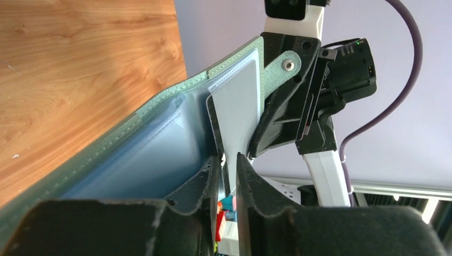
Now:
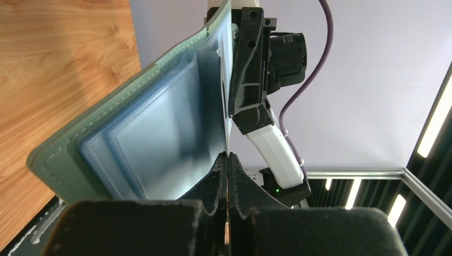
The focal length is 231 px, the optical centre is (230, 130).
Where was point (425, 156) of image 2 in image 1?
out of view
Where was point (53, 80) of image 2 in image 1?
[102, 97]
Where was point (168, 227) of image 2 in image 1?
on the gripper
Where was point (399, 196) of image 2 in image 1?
out of view
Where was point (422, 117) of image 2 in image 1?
out of view
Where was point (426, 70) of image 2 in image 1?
out of view
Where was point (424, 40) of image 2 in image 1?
out of view
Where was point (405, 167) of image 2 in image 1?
out of view
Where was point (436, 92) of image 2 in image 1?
out of view
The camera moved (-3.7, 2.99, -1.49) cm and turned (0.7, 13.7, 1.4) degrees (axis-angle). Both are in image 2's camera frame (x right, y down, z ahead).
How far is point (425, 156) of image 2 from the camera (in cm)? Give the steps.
Same point in image 1: out of view, so can't triangulate
Depth by eye ~ 209.5 cm
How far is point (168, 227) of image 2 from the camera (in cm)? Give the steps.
Same point in image 1: it moves with the camera, so can't triangulate
Depth by eye ~ 3.2 cm
